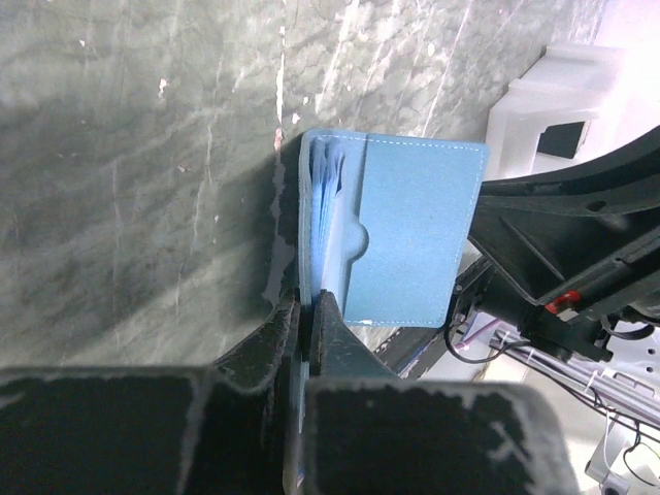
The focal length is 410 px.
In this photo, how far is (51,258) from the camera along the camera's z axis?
0.112 metres

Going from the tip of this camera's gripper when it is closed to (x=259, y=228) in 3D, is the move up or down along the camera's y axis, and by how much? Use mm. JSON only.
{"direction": "up", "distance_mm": 28}

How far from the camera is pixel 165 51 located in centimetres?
11.5

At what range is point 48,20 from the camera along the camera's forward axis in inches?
3.65

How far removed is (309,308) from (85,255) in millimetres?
69

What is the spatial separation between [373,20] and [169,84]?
106 mm

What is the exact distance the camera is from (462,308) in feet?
1.553

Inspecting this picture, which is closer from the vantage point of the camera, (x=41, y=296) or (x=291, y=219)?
(x=41, y=296)

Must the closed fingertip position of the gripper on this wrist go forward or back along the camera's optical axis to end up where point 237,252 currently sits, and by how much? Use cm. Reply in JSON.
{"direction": "forward", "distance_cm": 1.9}

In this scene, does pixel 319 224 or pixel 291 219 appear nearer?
pixel 319 224

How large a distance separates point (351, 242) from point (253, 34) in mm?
92

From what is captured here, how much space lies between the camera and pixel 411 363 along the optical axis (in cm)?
41.7

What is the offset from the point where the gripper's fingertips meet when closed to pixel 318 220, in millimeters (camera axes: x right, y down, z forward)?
(-5, -30, 7)

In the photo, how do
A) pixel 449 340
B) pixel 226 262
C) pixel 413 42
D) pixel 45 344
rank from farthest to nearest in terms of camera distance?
1. pixel 449 340
2. pixel 413 42
3. pixel 226 262
4. pixel 45 344

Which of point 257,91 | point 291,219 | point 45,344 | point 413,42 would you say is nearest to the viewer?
point 45,344

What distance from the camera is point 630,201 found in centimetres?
18.8

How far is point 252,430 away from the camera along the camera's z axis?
5.0cm

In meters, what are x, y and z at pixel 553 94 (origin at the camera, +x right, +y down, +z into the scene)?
(0.179, -0.124, 0.319)

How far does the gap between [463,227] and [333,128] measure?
0.246ft

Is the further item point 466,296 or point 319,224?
point 466,296

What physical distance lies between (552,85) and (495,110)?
0.168 feet

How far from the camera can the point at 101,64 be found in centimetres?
10.4

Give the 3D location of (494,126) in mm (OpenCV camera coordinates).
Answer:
(138, -103, 334)

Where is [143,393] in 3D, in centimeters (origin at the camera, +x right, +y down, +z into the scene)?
(-1.5, 1.2, 3.3)

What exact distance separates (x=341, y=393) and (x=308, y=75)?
6.06 inches

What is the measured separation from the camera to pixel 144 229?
0.432 ft

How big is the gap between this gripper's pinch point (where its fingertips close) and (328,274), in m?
0.021
